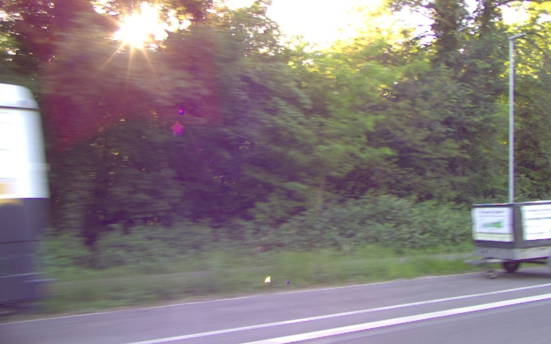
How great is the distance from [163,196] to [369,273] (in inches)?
271

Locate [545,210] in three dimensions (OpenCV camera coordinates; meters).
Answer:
(5.77, 0.81, 11.19)

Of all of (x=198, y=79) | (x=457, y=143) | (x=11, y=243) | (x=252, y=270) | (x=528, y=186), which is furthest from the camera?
(x=528, y=186)

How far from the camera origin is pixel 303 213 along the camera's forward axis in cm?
1669

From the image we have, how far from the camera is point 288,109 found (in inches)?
628

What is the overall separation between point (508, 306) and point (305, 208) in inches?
373

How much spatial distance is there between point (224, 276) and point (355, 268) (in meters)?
3.26

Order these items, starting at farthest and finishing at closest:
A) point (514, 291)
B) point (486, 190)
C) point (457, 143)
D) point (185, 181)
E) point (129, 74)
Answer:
point (486, 190)
point (457, 143)
point (185, 181)
point (129, 74)
point (514, 291)

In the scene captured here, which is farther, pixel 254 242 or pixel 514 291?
pixel 254 242

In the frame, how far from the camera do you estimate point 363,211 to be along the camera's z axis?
1857 centimetres

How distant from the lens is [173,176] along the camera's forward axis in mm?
16490

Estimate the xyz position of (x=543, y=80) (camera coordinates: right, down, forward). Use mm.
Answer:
(12161, -3999, 24008)

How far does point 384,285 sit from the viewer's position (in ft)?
30.9

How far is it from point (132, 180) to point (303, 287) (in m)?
7.76

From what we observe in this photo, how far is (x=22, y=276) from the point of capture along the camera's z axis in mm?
4803

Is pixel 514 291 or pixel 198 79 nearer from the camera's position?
pixel 514 291

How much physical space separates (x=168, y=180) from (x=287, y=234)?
403cm

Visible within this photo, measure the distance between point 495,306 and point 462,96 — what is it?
758 inches

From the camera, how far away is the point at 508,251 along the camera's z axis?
1090 cm

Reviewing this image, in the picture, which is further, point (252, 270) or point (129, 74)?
point (129, 74)

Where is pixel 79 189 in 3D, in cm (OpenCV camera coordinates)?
(-547, 48, 1332)

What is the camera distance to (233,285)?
898 centimetres

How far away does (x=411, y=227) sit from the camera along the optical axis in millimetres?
18140
